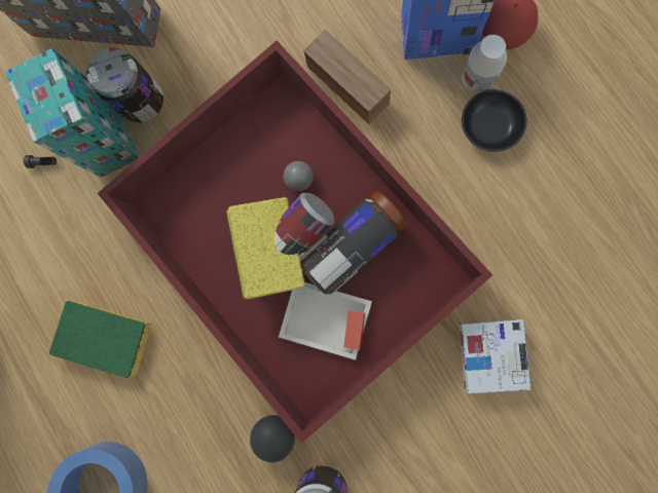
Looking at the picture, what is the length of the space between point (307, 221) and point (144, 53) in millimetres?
376

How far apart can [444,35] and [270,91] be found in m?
0.245

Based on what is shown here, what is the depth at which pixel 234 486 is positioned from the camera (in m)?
0.767

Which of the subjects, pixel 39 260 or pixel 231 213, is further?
pixel 39 260

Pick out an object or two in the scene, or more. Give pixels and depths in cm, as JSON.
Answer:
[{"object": "sponge", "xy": [262, 250], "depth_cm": 71.2}, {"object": "box", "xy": [70, 114], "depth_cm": 66.6}, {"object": "jar", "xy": [124, 84], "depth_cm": 73.2}, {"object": "tray", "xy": [321, 318], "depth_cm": 78.0}]

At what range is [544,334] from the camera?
0.764 meters

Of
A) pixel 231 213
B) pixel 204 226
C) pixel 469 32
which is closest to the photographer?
pixel 231 213

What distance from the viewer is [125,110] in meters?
0.784

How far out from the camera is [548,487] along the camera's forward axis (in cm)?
74.1

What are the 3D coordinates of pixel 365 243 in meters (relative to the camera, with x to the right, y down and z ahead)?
(0.044, -0.003, 0.723)

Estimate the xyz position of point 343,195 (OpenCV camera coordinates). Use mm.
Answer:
(20, -69, 802)

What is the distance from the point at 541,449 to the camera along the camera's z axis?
2.451 feet

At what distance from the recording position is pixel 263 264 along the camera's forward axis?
0.711 m

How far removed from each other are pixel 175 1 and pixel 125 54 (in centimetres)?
17.0

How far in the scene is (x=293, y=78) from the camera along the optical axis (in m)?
0.799

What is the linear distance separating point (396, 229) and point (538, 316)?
0.721 ft

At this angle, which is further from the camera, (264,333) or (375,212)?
(264,333)

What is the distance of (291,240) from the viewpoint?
2.327 ft
